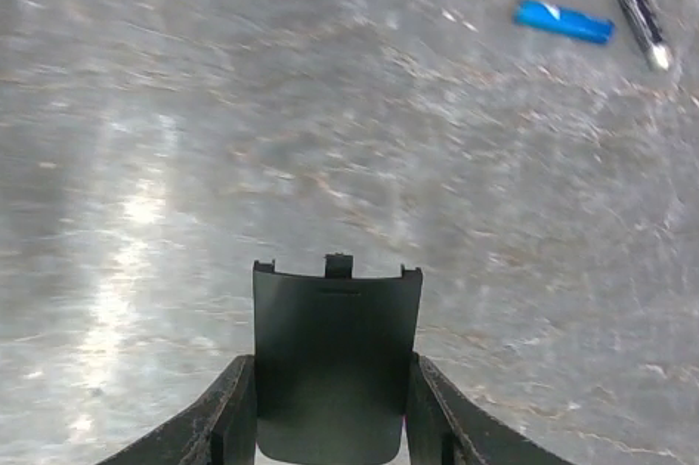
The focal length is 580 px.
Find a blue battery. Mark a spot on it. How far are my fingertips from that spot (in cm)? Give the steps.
Where the fingertips would meet: at (331, 368), depth ~ 14.9 cm
Blue battery: at (538, 15), depth ~ 24.6 cm
Forward = object depth - fingertip depth = 24.6 - 14.9 = 9.7 cm
Right of the fingertips ~ 8.8 cm
Down from the fingertips ~ -14.0 cm
Total distance = sqrt(forward**2 + right**2 + down**2) = sqrt(9.7**2 + 8.8**2 + (-14.0)**2) = 19.2 cm
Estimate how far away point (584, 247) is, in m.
0.268
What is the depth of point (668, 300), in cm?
27.2
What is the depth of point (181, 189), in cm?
26.1
